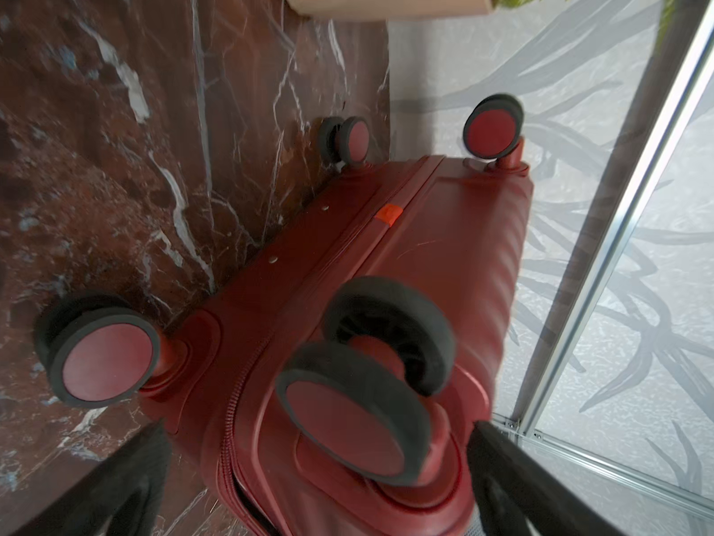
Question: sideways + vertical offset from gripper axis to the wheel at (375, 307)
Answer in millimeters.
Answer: Right: 23 mm and up: 23 mm

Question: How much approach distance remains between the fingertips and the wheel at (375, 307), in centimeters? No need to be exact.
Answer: 3 cm

